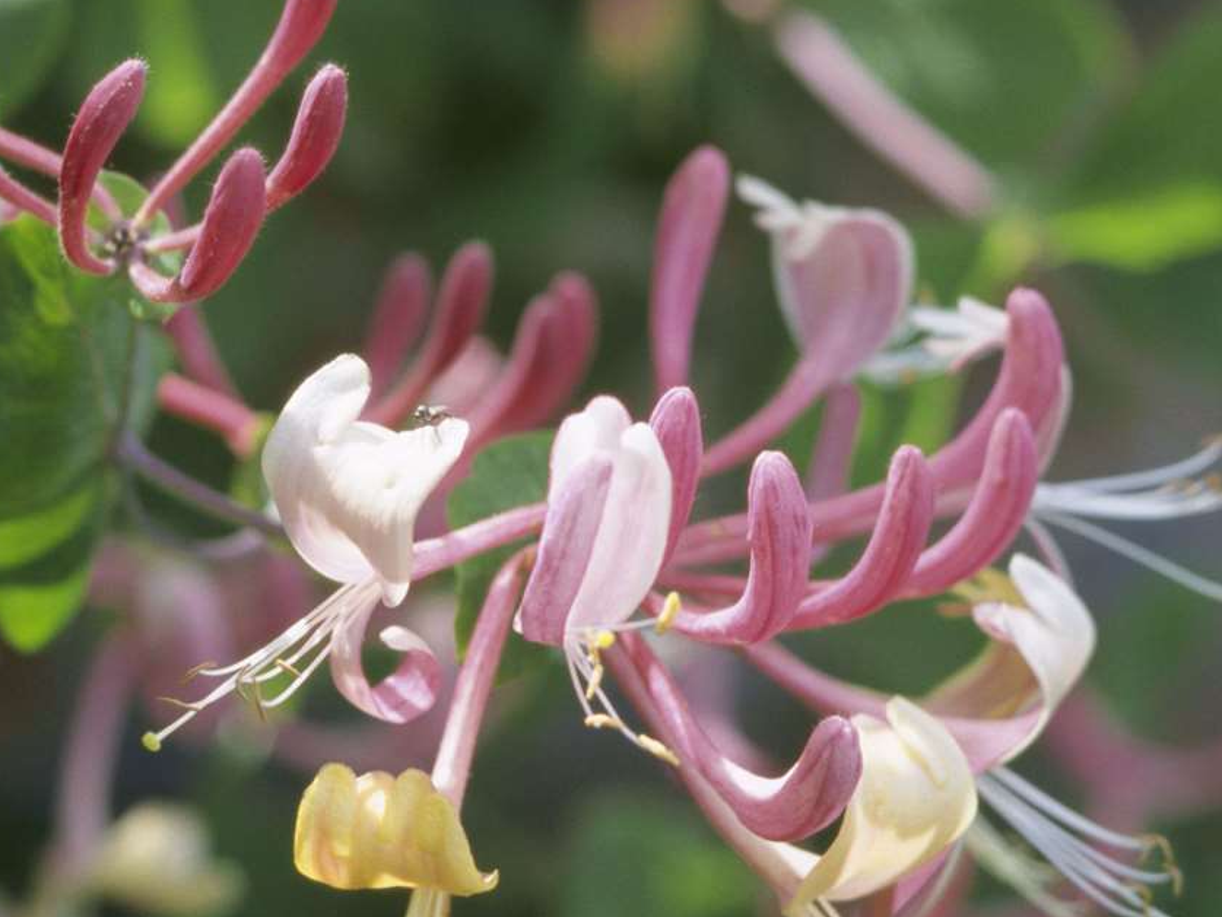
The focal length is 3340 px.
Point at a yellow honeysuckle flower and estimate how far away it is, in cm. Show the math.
Pixel: (383, 834)
Edge pixels: (300, 811), (494, 871)
Size in pixels = √((494 − 300)² + (871 − 811)²) = 203 px
Real size ≈ 1.1 cm
Distance = focal length × real size / size in pixels = 3340 × 1.1 / 203 = 18.1 cm
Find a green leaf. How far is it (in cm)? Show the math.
Pixel: (35, 424)
Edge pixels: (19, 646), (45, 228)
Size in pixels = √((45 − 19)² + (646 − 228)²) = 419 px
Real size ≈ 2.7 cm
Distance = focal length × real size / size in pixels = 3340 × 2.7 / 419 = 21.5 cm
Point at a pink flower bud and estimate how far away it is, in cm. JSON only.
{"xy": [272, 60], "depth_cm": 19.6}
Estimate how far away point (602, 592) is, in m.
0.187
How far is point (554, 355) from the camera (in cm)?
21.6
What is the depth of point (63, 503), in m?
0.219
